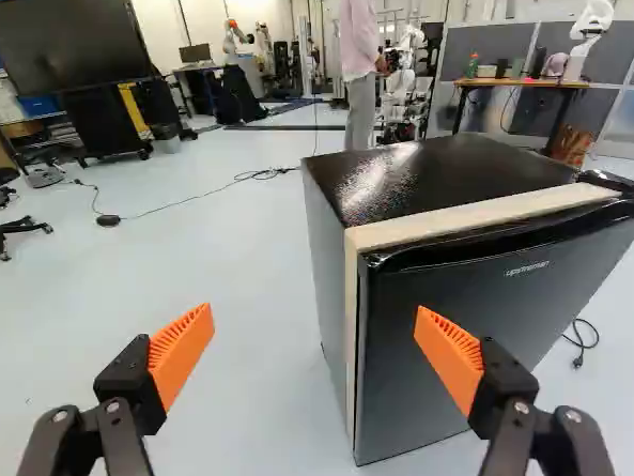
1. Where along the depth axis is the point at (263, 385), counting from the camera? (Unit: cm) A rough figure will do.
I'd say 95 cm.
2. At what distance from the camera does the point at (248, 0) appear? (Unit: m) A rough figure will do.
6.27 m from the camera.
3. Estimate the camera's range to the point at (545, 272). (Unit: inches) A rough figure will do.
Close to 15 in.
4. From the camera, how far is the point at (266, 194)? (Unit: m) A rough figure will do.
2.47 m, roughly.
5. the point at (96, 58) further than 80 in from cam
yep
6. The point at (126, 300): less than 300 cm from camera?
yep
